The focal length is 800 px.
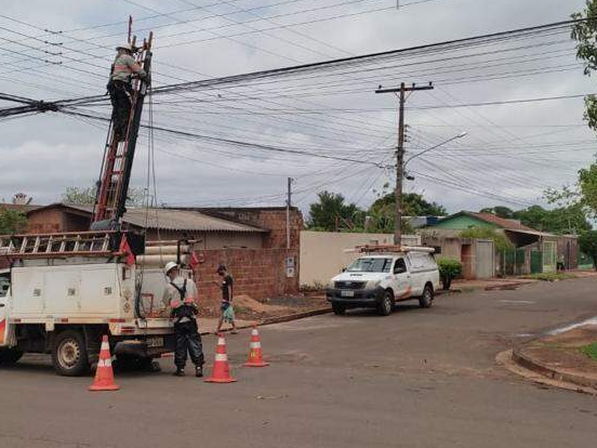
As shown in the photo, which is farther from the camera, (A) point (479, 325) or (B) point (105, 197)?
(A) point (479, 325)

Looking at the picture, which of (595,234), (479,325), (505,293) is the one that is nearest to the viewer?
(479,325)

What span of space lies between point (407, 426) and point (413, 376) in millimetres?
4063

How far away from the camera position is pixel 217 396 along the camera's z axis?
34.2 feet

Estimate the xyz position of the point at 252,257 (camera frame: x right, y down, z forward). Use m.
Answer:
(-1.46, 1.04, 25.23)

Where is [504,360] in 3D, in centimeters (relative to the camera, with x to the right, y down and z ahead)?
(365, 243, 1435)

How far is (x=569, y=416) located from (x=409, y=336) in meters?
8.80

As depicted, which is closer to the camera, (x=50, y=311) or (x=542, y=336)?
(x=50, y=311)

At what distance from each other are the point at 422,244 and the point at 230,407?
93.9ft

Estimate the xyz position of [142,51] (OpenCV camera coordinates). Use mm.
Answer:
(-3300, -3642, 16628)

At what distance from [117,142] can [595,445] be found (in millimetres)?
11054

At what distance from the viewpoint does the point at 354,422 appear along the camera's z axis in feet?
28.3

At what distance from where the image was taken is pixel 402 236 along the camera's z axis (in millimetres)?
35411

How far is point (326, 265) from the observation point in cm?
3255

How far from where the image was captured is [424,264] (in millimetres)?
26912

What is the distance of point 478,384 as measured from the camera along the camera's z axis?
1161cm

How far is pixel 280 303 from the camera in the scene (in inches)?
1014

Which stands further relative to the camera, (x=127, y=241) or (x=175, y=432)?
(x=127, y=241)

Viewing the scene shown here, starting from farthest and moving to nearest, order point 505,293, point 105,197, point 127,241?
point 505,293 → point 105,197 → point 127,241

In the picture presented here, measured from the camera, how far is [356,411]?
931cm

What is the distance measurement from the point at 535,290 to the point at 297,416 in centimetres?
2823

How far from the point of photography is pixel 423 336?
17964 millimetres

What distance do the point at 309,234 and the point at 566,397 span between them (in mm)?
21683
